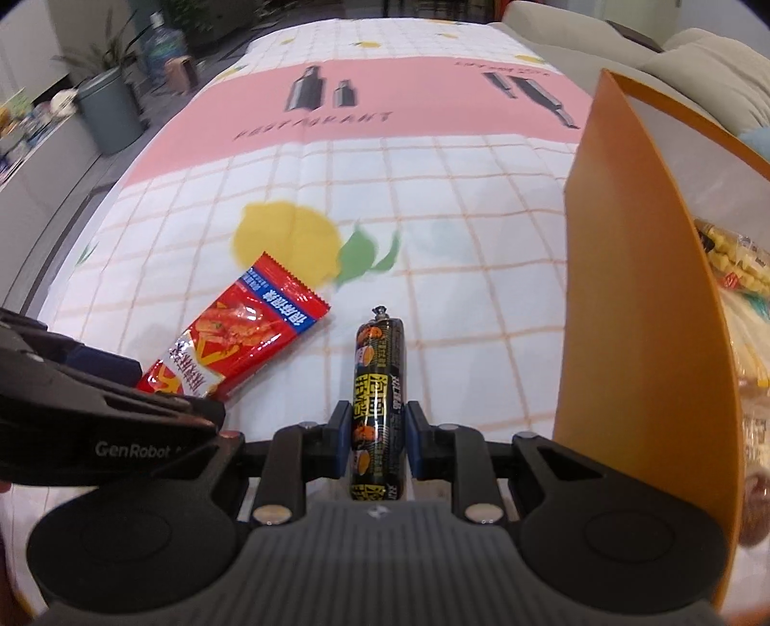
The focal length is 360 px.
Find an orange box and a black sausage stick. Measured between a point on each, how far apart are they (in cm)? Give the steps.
Orange box: at (625, 288), depth ≈ 11.7 cm
Black sausage stick: at (378, 385), depth ≈ 13.6 cm
Offset across the image ≈ 10.3 cm
Depth offset = 13.6 - 11.7 = 1.9 cm
Total distance = √(offset across the image² + depth offset²) = √(10.3² + 1.9²) = 10.5 cm
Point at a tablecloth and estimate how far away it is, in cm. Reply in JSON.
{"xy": [433, 192], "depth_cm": 25.4}
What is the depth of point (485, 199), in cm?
24.8
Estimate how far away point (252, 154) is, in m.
0.29
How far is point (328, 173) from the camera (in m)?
0.27
